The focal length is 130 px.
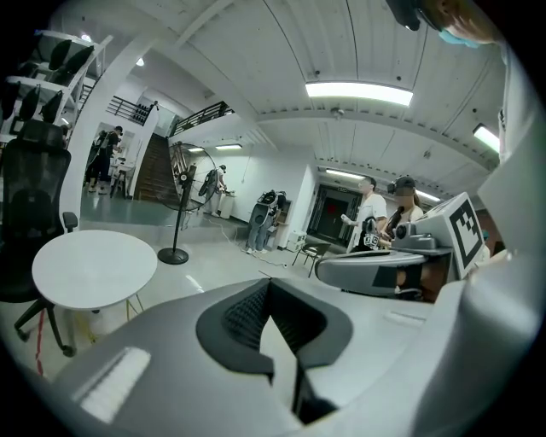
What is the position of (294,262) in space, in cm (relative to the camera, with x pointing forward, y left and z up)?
(270.8, -56.6, -98.5)

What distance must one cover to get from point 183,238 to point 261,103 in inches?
112.65

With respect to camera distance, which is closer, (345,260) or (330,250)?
(345,260)

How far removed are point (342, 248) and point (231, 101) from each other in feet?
19.28

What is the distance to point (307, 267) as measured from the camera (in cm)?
259.9

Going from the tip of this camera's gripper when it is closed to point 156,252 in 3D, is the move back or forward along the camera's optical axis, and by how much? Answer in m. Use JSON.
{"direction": "forward", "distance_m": 1.256}

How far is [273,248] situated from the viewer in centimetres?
317.2

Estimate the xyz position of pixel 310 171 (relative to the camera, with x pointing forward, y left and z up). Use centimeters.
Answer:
(357.7, -123.9, 137.1)

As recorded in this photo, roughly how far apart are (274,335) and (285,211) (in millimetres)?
2681

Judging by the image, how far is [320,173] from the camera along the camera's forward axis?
14.914ft

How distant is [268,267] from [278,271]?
19.0 cm

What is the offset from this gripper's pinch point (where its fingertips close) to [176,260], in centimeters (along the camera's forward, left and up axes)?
(125.4, 116.2, -48.6)

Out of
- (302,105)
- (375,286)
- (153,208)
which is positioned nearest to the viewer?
(375,286)

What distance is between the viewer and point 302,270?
2.37 m

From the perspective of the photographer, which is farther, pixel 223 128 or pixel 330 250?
pixel 330 250

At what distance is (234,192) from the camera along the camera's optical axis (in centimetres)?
395.0

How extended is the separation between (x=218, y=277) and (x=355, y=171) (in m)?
4.20

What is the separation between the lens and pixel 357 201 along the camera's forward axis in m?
4.97

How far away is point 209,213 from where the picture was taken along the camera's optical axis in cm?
367.6

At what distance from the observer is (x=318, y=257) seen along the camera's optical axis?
89.38 inches

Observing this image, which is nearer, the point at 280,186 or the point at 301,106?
the point at 301,106

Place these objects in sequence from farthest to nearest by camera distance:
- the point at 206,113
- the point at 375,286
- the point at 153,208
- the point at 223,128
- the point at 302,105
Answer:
the point at 206,113
the point at 223,128
the point at 153,208
the point at 302,105
the point at 375,286

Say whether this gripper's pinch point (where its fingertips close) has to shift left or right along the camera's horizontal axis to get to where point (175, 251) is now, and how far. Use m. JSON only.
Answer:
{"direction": "left", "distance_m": 1.247}

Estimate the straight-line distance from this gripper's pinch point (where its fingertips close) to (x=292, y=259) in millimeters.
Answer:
2941

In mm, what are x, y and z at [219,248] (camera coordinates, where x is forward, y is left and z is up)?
(2270, 911, -580)

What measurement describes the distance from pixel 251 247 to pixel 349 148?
3.23 meters

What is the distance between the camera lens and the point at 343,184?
14.901ft
